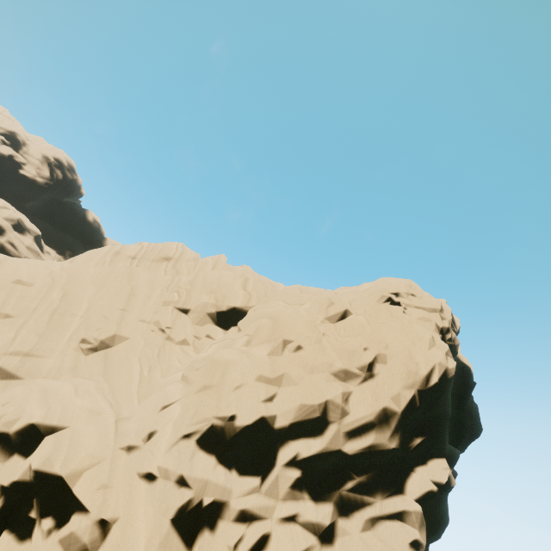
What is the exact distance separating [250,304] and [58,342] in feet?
36.2

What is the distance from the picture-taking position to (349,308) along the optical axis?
15.5 m

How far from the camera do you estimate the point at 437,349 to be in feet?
41.9

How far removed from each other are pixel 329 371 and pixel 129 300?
49.9 feet

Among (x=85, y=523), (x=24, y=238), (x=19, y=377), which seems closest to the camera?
(x=85, y=523)

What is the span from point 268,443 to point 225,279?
545 inches

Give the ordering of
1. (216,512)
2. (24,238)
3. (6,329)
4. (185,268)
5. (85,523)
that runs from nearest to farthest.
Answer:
1. (85,523)
2. (216,512)
3. (6,329)
4. (185,268)
5. (24,238)

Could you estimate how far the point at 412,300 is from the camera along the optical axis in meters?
17.3

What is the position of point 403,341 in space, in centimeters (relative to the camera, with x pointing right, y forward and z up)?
(612, 1319, -315)

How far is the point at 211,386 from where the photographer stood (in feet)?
36.9

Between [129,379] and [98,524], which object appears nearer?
[98,524]

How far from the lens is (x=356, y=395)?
11219mm

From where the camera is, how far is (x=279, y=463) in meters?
10.2

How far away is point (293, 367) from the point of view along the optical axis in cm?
1182

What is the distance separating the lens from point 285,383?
11.4m

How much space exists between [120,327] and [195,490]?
11423 mm

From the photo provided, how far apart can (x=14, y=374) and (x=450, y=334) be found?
22505mm

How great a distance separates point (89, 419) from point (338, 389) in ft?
31.4

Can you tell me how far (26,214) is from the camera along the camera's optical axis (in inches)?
2601

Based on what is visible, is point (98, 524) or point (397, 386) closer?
point (98, 524)

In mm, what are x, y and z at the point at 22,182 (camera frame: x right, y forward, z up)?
(-59961, 65375, 21962)

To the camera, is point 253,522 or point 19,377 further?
point 19,377

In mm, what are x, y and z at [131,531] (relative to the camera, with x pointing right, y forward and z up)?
(-4159, 7945, -7387)
